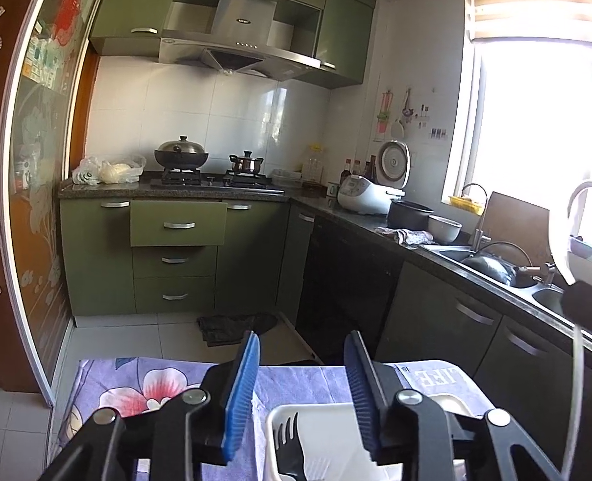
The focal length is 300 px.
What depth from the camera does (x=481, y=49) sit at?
1.228 metres

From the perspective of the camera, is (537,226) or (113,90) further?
(113,90)

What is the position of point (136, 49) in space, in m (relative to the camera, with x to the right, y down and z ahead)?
(-0.965, -1.196, 1.382)

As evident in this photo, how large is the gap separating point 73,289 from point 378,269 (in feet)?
5.089

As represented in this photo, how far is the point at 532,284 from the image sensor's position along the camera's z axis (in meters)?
0.823

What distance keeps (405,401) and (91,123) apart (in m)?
2.159

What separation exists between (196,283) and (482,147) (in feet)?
5.765

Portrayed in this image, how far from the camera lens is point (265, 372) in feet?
1.345

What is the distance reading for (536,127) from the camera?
1.041 metres

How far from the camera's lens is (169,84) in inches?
66.96

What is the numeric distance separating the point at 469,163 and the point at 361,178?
24.93 inches

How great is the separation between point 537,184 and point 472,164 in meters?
0.404

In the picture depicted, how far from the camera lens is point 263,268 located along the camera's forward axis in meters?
1.783

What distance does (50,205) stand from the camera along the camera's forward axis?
1.091 m

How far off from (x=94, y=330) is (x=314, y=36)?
89.14 inches

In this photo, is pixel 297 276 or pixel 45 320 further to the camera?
pixel 297 276

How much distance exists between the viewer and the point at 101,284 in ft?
4.523

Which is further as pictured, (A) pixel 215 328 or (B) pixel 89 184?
(A) pixel 215 328

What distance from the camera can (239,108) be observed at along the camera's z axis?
1975 millimetres

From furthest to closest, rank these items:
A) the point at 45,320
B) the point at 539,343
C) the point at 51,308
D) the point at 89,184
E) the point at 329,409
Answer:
the point at 89,184 > the point at 51,308 > the point at 45,320 > the point at 539,343 > the point at 329,409

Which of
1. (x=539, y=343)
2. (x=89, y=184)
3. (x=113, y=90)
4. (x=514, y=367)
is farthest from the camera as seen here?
(x=113, y=90)

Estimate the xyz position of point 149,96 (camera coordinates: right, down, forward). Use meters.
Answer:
(-0.962, -0.969, 1.662)

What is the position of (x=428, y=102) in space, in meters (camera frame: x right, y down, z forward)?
(0.757, -0.819, 1.498)
